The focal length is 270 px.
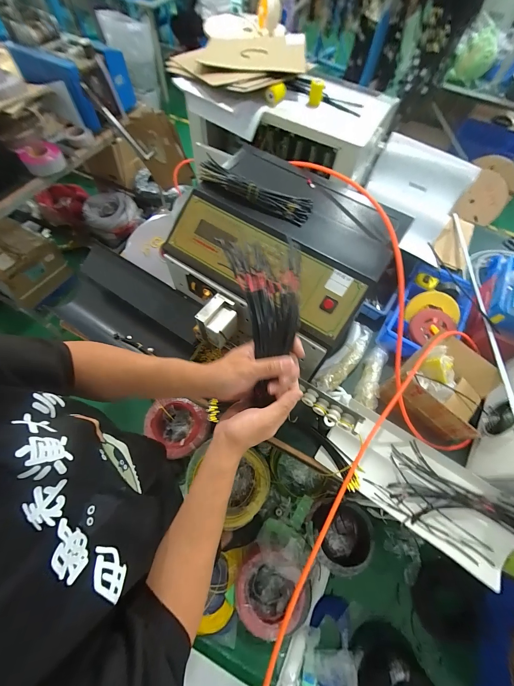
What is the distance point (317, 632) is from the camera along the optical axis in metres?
1.066

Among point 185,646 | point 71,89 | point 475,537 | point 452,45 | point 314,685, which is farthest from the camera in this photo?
point 452,45

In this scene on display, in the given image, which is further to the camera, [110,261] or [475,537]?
[110,261]

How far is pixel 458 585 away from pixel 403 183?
1635mm

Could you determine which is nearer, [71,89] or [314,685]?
[314,685]

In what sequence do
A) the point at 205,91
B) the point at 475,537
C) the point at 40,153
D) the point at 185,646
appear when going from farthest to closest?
the point at 40,153, the point at 205,91, the point at 475,537, the point at 185,646

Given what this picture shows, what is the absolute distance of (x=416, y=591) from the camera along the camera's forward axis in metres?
1.166

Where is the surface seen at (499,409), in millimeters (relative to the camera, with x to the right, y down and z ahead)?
(643, 175, 727)

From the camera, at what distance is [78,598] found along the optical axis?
228mm

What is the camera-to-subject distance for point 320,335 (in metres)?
0.543

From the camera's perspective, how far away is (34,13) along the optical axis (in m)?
1.299

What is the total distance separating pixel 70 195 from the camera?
2215mm

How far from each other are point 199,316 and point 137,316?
1.051ft

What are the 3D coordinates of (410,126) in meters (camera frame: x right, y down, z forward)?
(1.187, -1.668, 2.119)

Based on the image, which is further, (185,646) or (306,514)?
(306,514)

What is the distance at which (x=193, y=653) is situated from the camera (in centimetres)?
98.3

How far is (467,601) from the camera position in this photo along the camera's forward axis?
109.0 cm

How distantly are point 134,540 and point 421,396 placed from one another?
63.9cm

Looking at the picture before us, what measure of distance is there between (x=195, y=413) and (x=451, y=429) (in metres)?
1.086

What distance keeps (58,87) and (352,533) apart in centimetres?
236.8

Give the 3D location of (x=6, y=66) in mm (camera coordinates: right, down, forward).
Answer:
(-1251, -1381, 1369)

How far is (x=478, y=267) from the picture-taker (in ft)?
3.549

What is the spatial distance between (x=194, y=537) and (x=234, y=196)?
628 millimetres
